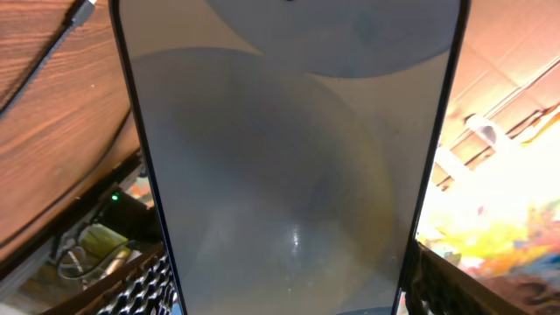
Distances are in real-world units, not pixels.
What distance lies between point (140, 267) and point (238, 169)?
0.04 m

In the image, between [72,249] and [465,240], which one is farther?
[465,240]

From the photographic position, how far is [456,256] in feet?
3.91

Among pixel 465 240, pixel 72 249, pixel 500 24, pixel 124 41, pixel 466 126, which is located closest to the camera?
pixel 124 41

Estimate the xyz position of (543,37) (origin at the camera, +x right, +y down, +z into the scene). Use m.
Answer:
(0.693, -0.319, 0.744)

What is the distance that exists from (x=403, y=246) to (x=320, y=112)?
1.92 inches

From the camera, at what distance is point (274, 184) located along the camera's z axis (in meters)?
0.07

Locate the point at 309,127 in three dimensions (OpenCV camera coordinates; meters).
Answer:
(0.007, -0.007, 0.068)

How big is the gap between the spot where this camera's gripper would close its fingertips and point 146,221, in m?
0.42

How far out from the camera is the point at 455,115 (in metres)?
0.89

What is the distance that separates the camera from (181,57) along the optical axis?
0.06 m

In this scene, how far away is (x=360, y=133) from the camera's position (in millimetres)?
68

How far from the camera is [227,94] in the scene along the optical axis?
0.06 metres

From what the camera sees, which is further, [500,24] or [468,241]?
[468,241]

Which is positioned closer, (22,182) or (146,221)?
(22,182)

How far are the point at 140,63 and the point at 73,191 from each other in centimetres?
43.2

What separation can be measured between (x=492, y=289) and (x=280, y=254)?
1.59 metres

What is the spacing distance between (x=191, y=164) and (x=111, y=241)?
1.575 feet

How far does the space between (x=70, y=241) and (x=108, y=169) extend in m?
0.12

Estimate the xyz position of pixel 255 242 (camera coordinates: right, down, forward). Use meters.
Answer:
(-0.007, 0.025, 0.083)

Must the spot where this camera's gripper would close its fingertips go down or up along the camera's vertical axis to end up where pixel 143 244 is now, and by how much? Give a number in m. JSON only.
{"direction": "down", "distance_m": 0.101}

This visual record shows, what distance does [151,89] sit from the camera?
64 millimetres

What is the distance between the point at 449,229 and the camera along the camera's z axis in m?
1.12

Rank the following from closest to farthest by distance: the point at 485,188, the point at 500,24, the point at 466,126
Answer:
1. the point at 500,24
2. the point at 466,126
3. the point at 485,188

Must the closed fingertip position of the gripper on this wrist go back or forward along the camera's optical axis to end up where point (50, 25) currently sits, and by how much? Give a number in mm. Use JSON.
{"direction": "forward", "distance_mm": 104}

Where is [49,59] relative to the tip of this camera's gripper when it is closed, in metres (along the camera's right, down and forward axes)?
(-0.177, -0.110, 0.121)

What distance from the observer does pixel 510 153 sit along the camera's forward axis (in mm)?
923
